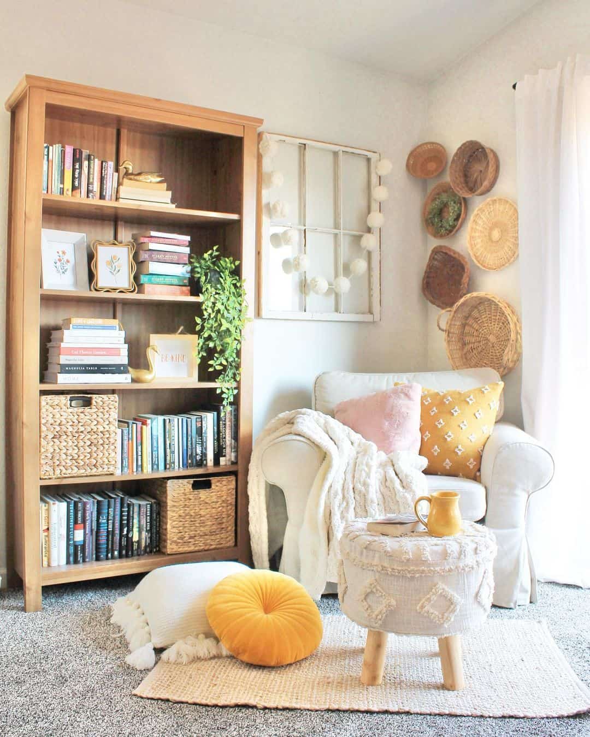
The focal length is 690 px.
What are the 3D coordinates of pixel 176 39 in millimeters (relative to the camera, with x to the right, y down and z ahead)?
(-543, -1514, 3188)

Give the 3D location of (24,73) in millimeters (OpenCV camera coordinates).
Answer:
(-1116, -1219, 2867)

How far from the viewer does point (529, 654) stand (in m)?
2.12

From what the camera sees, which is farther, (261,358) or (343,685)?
(261,358)

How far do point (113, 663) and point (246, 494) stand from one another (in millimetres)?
1035

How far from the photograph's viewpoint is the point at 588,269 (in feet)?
9.35

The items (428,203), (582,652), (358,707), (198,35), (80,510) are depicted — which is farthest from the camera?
(428,203)

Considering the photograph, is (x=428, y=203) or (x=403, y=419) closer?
(x=403, y=419)

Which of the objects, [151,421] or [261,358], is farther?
[261,358]

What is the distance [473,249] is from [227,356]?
4.70 feet

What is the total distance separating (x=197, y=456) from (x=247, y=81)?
72.0 inches

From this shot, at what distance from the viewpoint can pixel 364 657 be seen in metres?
1.93

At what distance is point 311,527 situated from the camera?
2561mm

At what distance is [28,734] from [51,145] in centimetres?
212

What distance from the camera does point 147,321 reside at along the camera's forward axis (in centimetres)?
313

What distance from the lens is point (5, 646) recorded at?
2193 mm

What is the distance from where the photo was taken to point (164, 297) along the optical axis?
2830mm

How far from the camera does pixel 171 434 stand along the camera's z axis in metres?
2.90

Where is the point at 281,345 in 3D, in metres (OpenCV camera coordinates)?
(-0.07, -0.12, 3.50)

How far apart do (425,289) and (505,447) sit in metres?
1.43

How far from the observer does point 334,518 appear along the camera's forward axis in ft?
8.28

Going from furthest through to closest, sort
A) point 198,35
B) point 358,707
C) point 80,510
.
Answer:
point 198,35
point 80,510
point 358,707

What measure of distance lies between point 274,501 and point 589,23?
2.40 metres
